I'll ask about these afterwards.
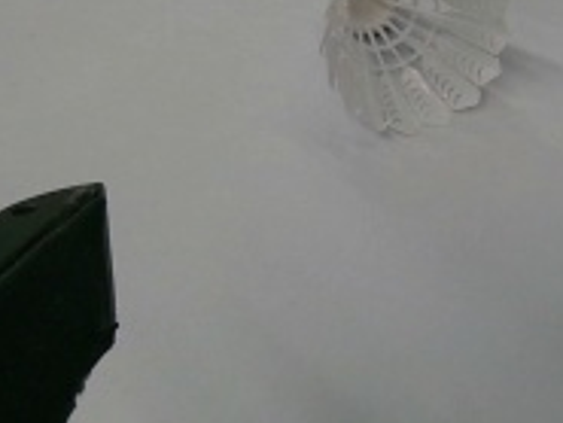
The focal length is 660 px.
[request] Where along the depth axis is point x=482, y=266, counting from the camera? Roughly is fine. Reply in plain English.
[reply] Roughly 18cm from the viewpoint.
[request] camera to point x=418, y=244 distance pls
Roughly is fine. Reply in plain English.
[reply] Roughly 19cm.
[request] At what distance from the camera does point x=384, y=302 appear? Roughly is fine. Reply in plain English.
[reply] Somewhere near 18cm.
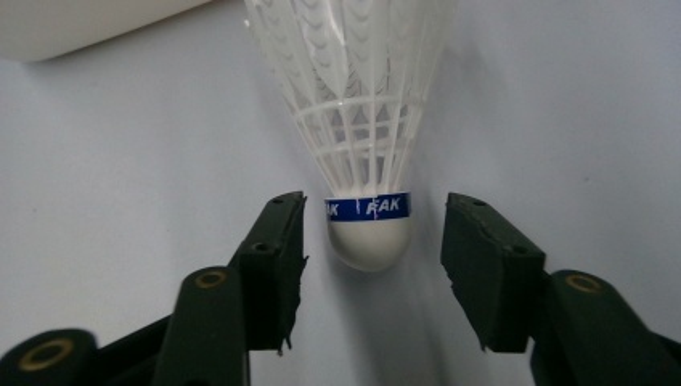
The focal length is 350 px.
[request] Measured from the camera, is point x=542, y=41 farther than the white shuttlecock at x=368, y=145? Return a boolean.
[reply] True
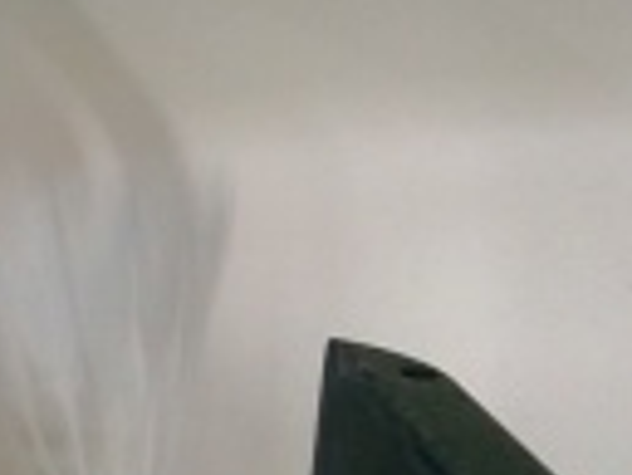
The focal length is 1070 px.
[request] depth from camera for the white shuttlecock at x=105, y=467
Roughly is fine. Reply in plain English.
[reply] 24cm or so.
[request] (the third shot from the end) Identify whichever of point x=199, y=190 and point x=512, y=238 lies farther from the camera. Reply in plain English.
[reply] I'd go with point x=199, y=190.
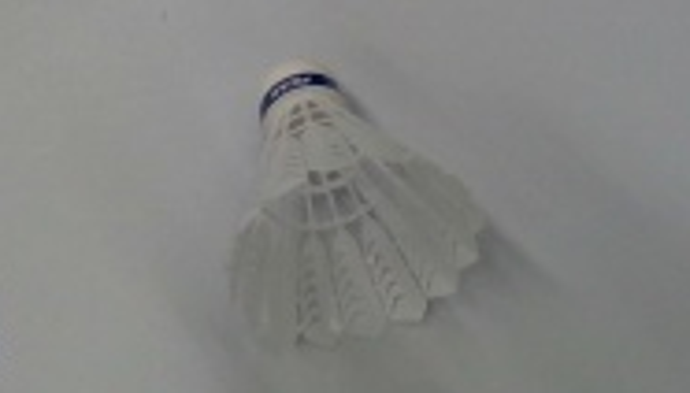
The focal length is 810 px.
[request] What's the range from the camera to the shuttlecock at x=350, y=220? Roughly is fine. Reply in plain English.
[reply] The camera is 23cm from the shuttlecock at x=350, y=220.
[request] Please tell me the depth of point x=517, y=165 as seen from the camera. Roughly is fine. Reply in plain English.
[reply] Depth: 24cm.
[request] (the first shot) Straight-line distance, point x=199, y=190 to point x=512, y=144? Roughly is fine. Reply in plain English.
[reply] Around 10cm, point to point.
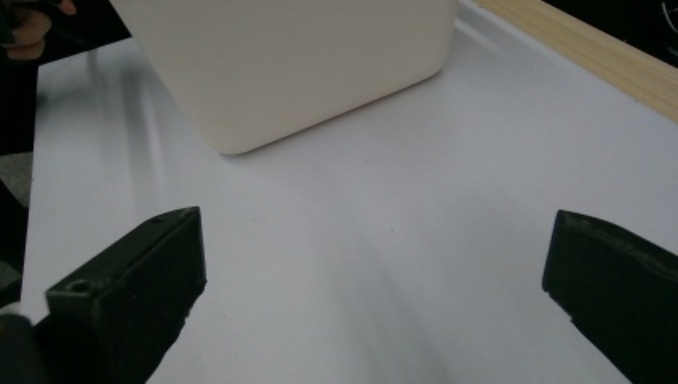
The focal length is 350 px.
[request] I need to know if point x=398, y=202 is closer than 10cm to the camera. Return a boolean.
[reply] False
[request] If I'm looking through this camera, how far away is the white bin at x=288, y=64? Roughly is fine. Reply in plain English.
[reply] About 25cm from the camera.
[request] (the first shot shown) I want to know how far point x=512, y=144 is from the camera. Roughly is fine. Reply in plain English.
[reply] Approximately 20cm.
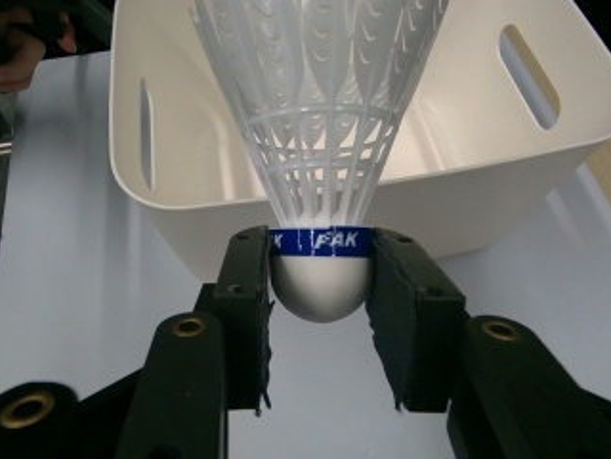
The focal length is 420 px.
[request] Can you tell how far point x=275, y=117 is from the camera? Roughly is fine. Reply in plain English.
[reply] It's 9cm away.
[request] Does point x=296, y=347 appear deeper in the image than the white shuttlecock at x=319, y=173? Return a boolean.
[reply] True
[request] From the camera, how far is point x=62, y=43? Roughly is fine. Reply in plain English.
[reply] 30cm from the camera.
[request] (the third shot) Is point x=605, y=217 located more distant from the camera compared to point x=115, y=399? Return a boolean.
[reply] True
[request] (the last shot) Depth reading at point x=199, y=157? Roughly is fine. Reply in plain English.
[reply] That's 35cm.
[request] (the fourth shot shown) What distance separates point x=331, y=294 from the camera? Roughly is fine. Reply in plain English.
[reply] Looks like 22cm.
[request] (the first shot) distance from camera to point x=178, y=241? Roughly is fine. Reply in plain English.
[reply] It's 21cm away.
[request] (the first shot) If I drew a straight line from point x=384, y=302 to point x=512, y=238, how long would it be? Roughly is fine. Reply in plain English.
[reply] ~4cm
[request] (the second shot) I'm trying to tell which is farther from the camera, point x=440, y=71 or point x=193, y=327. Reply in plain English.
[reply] I'd go with point x=440, y=71.
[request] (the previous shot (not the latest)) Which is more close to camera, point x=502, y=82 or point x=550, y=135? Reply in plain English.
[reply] Closer: point x=550, y=135
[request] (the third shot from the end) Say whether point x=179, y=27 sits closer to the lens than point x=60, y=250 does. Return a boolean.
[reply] False
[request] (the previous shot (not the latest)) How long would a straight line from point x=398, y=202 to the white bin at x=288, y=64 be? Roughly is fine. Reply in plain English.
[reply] Looks like 13cm.
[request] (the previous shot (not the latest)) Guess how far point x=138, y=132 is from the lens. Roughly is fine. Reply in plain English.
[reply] 34cm or so.
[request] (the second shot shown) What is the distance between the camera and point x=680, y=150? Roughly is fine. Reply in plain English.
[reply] 11cm, roughly.
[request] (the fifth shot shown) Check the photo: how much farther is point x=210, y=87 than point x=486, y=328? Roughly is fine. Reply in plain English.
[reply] by 4cm
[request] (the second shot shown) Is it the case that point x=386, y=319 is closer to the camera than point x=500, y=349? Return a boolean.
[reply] False
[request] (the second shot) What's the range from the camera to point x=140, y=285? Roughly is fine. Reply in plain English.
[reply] Estimated at 13cm.
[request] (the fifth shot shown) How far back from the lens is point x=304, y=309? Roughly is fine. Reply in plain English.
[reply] Maybe 22cm.
